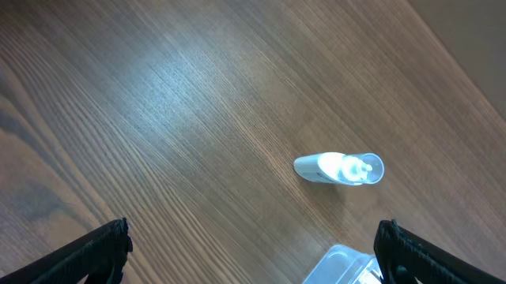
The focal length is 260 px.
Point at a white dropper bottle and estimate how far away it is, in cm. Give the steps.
Position in the image: (330, 168)
Edges: (338, 183), (339, 153)
Span in pixels = sqrt((339 - 338)^2 + (183 - 153)^2) = 30 px
Real span: about 3.3 cm
Depth = focal length * real span / span in pixels = 260 * 3.3 / 30 = 28.6 cm
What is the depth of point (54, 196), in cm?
31.4
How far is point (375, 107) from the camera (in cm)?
41.2
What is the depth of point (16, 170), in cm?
31.1
